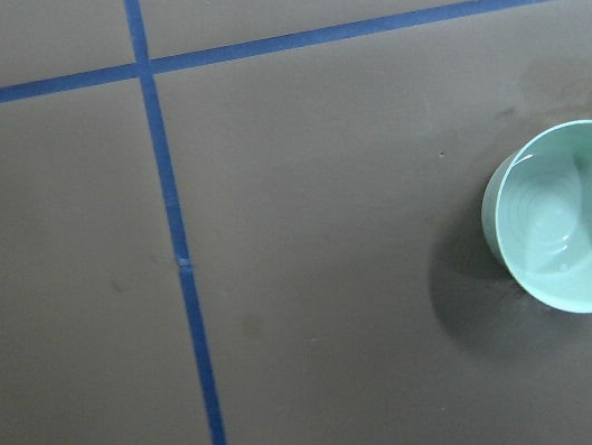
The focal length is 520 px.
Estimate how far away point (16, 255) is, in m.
0.341
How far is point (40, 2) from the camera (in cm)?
34.0
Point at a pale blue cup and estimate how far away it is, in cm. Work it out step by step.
Location: (562, 204)
Edges: (562, 123), (562, 309)
Span in the image = 309 - 123 = 186 px
Physical span ~ 11.8 cm
Distance from the camera = focal length * physical span / span in the image = 520 * 11.8 / 186 = 33.0 cm
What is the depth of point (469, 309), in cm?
36.3
